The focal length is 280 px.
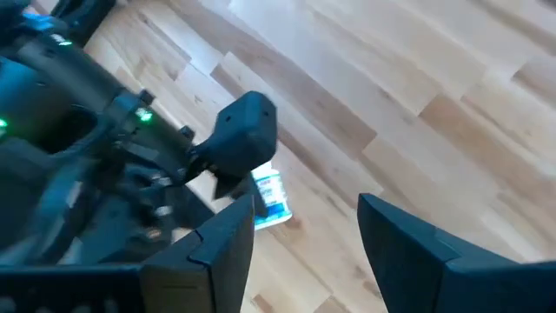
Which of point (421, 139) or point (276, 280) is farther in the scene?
point (276, 280)

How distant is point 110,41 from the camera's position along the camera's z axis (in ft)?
1.483

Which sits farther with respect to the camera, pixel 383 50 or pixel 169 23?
pixel 169 23

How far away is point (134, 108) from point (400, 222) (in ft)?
0.543

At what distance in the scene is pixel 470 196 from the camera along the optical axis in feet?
1.012

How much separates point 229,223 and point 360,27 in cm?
34.4

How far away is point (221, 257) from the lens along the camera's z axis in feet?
0.211

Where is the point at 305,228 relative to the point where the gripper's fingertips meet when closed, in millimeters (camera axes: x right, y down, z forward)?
(17, 72, 244)

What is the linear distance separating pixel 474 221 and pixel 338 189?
15.1 centimetres

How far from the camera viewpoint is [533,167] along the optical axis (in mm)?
295

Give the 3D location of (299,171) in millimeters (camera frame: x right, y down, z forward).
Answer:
(20, 19, 360)

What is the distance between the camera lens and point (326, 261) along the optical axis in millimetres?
345

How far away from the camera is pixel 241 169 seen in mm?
197

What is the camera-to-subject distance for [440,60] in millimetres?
323

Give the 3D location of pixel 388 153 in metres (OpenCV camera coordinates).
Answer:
(0.125, -0.004, 0.333)

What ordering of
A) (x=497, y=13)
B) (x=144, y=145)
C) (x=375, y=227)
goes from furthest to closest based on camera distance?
(x=497, y=13)
(x=144, y=145)
(x=375, y=227)

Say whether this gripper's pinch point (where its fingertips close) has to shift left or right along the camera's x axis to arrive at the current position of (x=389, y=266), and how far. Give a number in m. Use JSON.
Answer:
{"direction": "right", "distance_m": 0.020}

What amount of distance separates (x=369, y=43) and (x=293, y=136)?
0.148m

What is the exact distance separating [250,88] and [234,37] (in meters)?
0.078

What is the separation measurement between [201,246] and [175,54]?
420 millimetres

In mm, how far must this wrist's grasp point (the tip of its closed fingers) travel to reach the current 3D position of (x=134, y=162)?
113

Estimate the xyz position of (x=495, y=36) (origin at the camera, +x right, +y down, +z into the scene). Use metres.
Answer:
(0.236, -0.133, 0.310)

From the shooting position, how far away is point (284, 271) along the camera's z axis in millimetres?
357

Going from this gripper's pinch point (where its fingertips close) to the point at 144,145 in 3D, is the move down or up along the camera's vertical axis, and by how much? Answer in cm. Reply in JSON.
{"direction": "up", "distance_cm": 2.5}

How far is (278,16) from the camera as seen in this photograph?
14.91 inches

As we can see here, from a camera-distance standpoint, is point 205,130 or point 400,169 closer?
point 400,169

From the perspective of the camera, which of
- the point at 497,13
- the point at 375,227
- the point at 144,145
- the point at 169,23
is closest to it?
the point at 375,227
